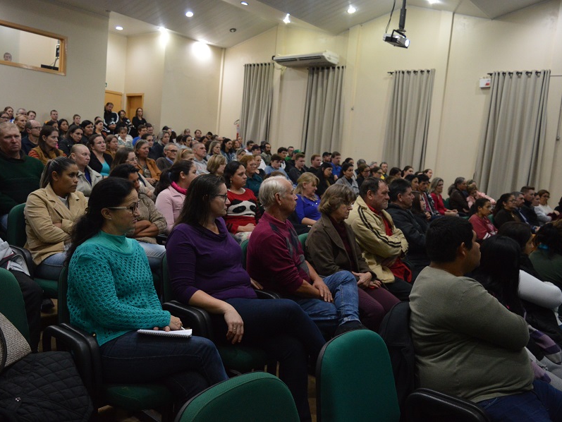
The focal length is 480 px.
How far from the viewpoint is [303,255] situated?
8.82 ft

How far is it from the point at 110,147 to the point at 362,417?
4723mm

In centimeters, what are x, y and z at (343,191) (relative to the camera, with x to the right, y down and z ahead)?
(37, -11, 284)

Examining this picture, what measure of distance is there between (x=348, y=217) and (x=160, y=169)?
316 cm

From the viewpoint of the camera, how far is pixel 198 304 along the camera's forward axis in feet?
6.66

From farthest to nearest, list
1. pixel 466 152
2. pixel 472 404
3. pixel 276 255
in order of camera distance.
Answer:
pixel 466 152
pixel 276 255
pixel 472 404

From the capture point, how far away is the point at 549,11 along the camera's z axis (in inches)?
323

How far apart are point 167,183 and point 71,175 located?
1.06m

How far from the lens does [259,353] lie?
2066 mm

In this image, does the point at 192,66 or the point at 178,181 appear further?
the point at 192,66

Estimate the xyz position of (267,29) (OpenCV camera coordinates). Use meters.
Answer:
(-0.34, -4.61, 12.22)

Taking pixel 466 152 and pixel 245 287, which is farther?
pixel 466 152

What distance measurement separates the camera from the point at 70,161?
2.76 meters

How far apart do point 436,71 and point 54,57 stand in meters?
7.78

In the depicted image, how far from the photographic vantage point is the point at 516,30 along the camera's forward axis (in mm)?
8627

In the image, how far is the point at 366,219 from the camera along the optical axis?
311cm

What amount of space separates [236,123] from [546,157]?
7562mm

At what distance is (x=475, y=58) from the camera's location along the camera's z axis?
911 centimetres

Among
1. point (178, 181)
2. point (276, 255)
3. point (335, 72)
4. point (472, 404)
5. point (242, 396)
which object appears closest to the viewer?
point (242, 396)

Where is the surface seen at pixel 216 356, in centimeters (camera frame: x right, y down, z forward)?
(-23, 53, 174)

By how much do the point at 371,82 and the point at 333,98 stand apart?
0.99m

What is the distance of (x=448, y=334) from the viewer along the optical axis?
65.4 inches
